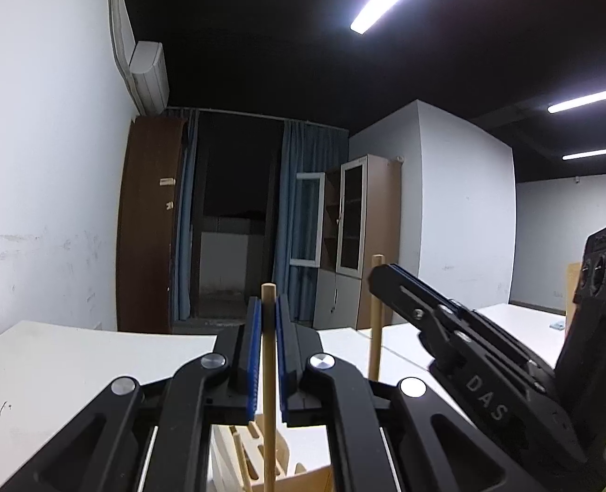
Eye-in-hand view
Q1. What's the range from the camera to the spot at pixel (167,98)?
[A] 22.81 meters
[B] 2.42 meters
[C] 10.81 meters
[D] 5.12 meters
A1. B

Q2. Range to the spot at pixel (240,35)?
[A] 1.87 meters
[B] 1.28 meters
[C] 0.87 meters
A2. A

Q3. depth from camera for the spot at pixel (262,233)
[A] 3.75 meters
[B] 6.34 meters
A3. A

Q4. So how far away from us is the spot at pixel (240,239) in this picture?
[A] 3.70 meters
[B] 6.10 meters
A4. A

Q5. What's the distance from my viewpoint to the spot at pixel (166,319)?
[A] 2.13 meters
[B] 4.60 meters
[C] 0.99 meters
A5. A

